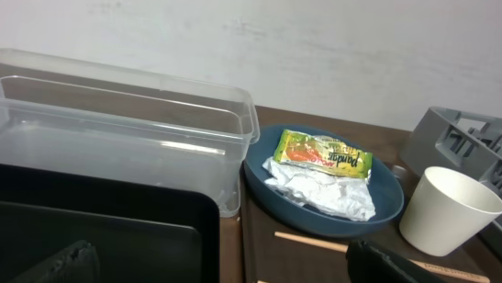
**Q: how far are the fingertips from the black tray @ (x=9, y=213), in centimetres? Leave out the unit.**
28.4

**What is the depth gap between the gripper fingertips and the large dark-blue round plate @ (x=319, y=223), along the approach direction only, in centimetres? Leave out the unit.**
17.1

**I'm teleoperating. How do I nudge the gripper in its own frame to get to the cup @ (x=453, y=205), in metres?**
0.238 right, then 0.112 down, then 0.175 forward

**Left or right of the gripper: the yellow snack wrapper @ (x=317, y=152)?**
right

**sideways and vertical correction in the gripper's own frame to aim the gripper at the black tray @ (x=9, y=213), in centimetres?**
20.7 left, then 11.1 down

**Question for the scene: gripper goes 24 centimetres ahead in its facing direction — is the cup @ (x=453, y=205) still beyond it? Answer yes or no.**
no

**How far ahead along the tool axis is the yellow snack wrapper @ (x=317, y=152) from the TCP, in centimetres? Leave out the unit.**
32.3

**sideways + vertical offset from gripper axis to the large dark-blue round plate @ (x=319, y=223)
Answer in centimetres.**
10.2 right, then 13.1 down

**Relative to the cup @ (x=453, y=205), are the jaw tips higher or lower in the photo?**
lower

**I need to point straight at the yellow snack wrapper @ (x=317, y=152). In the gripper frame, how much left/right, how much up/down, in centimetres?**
14.2 right, then 12.6 down

